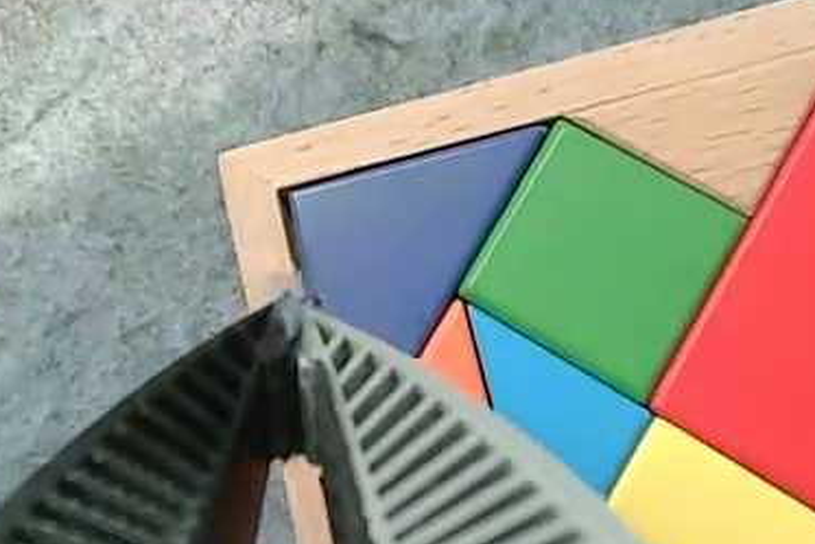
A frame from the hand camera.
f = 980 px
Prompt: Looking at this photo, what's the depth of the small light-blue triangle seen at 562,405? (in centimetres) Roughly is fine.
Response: 16 cm.

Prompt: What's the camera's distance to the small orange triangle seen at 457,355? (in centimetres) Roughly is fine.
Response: 17 cm.

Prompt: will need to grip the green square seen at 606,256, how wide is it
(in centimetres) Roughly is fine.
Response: 3 cm.

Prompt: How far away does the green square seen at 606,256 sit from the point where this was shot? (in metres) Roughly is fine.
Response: 0.16 m.

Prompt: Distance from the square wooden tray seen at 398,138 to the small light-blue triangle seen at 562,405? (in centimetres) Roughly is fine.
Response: 5 cm.

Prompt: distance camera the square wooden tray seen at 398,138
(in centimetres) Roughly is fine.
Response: 17 cm.

